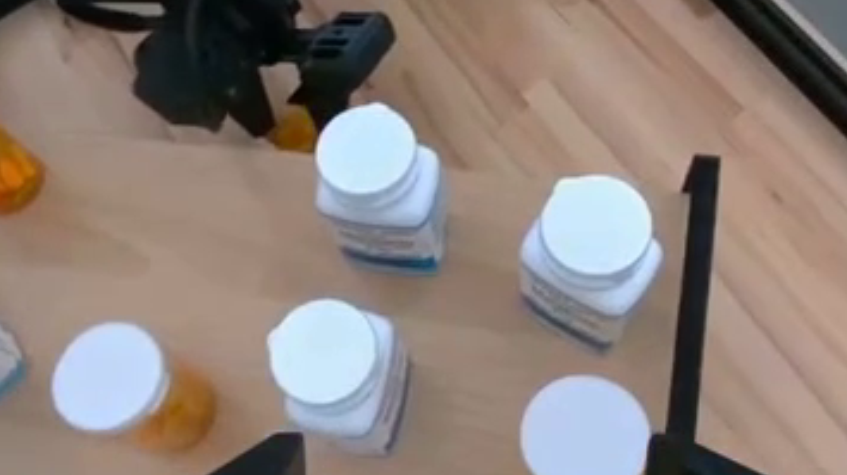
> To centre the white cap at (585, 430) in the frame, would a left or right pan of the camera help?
Right
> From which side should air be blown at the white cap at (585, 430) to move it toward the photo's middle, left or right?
Right
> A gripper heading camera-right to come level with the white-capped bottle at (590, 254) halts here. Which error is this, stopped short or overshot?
Stopped short
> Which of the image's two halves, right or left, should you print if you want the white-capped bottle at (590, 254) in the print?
Right
